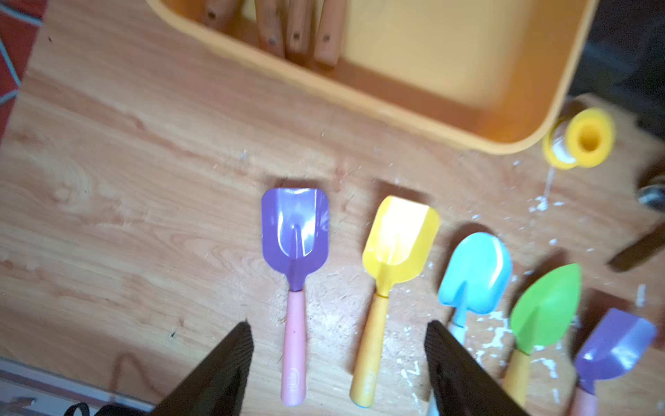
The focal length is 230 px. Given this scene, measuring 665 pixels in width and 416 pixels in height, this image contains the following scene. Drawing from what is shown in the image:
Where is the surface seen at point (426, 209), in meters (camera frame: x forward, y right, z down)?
(0.241, 0.094, 0.008)

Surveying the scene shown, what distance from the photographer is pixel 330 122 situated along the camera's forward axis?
25.0 cm

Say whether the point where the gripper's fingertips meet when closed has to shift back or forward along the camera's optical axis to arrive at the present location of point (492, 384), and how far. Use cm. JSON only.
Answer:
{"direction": "back", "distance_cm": 3.1}

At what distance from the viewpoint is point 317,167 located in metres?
0.25

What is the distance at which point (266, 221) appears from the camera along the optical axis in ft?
0.78

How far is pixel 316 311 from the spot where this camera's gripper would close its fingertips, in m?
0.18

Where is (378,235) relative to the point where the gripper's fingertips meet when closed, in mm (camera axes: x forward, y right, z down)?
(150, 44, -17)

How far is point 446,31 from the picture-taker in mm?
250

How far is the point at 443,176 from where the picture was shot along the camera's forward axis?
263mm

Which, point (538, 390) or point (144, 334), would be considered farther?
point (538, 390)

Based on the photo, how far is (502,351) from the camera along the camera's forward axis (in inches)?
10.98

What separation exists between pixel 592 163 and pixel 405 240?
21.6 cm

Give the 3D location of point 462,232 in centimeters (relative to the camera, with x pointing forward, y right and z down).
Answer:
(26.9, 14.5, 3.3)

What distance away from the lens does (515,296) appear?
0.28 meters

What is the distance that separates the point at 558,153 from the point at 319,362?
34.9 centimetres

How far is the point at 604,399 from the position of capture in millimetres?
292

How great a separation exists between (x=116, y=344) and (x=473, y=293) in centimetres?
39.0

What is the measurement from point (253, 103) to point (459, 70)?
22.4 centimetres

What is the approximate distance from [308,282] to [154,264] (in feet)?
0.53

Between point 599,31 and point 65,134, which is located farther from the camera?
point 65,134

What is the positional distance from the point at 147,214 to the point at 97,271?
2.95 inches

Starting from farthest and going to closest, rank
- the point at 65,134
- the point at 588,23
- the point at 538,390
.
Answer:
the point at 538,390, the point at 65,134, the point at 588,23

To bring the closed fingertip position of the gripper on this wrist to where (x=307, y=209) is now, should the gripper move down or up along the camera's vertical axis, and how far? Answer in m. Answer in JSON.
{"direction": "up", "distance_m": 0.043}

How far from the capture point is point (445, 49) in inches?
9.87

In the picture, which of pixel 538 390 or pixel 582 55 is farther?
pixel 538 390

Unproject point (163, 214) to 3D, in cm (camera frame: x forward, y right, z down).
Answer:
(24.1, -17.9, 1.2)

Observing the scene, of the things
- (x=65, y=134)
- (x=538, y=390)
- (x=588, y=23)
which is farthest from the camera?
(x=538, y=390)
